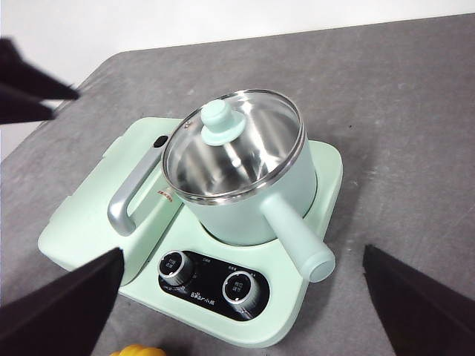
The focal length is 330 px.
Would you mind estimating how wide the small mint-green knob is? 42 millimetres
